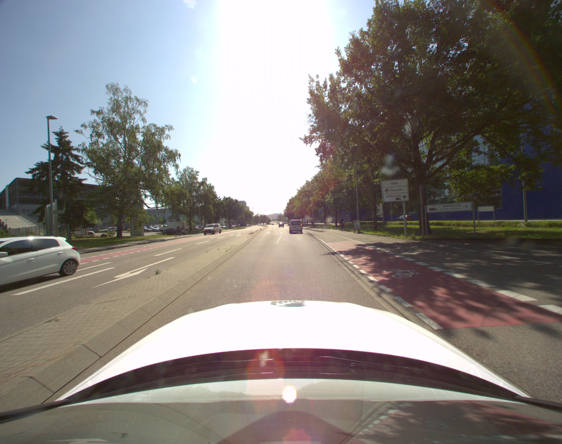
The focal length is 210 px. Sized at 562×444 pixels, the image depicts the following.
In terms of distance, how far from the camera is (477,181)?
1592 centimetres

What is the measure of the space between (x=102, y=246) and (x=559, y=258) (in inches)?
1141

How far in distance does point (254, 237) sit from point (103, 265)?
1317cm

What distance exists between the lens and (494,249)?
7.59 metres

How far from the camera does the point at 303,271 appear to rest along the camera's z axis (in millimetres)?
6460

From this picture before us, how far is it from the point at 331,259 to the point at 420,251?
3494 millimetres

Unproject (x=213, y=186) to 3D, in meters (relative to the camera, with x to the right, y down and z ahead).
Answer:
(-18.61, -8.68, 54.61)

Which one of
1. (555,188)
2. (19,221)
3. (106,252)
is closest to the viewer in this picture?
(106,252)

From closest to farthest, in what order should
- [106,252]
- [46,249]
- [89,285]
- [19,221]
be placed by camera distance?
[89,285]
[46,249]
[106,252]
[19,221]

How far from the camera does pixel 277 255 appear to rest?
9.50m

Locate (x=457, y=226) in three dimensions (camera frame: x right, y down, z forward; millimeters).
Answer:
(18493, 573, 22547)

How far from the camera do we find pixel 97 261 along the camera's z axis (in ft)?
35.9

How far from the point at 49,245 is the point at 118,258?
459cm

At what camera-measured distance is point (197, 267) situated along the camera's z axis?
645 centimetres

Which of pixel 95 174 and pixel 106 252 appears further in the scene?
pixel 95 174

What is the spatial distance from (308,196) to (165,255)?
41.2 metres

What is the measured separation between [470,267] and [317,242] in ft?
32.5

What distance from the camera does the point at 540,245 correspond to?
313 inches

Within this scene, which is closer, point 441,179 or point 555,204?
point 441,179

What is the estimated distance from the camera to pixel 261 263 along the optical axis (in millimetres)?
7844

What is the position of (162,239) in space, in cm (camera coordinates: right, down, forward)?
(-1636, 250, 2801)

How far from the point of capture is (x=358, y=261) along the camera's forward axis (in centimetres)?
756

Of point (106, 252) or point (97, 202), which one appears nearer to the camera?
point (106, 252)
